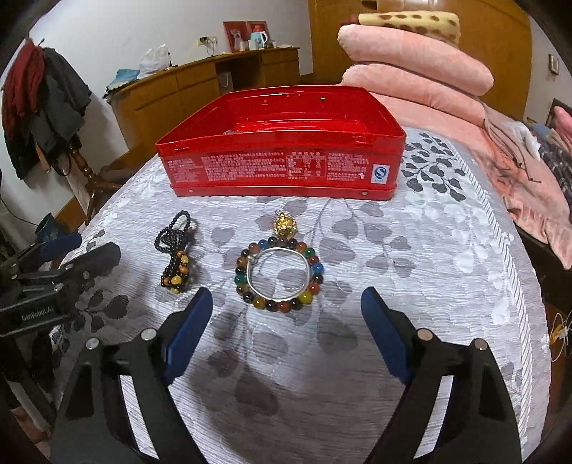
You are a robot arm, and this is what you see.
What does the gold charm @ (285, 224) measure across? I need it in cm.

1.9cm

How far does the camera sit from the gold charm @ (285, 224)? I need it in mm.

180mm

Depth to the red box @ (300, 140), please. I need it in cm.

16.7cm

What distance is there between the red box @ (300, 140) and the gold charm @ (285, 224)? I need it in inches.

2.8in

